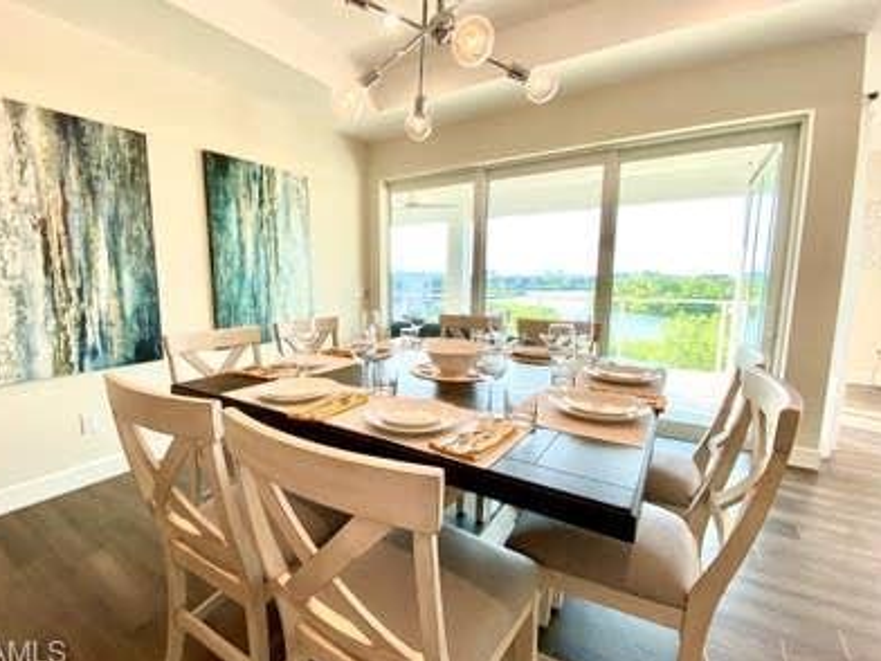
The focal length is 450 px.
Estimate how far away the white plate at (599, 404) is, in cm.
133.8
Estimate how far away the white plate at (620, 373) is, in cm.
174.2
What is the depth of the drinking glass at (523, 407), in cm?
134.9
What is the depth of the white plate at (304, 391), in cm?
149.1
